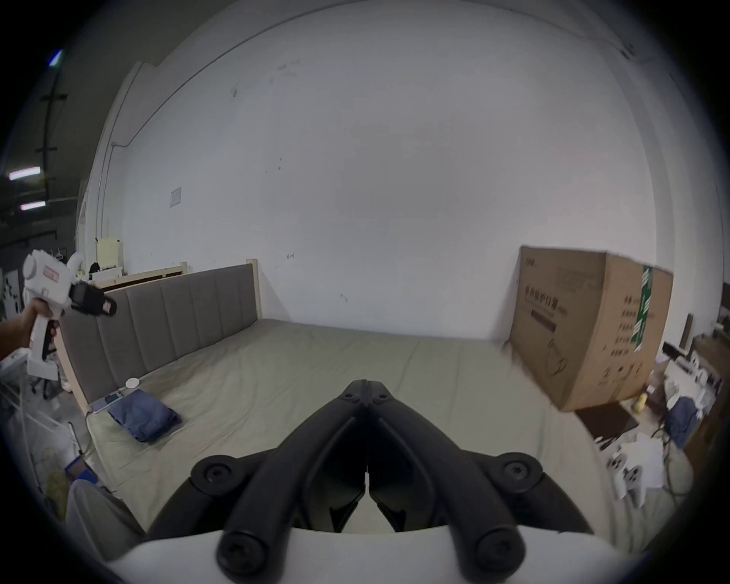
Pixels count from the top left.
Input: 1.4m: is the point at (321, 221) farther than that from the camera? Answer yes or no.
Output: No
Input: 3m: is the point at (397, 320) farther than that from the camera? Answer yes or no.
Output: No
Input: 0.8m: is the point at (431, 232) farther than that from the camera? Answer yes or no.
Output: Yes
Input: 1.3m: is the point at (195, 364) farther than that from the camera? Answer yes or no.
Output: No
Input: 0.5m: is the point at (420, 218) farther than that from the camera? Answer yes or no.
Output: Yes
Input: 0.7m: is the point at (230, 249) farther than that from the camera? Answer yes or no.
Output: Yes
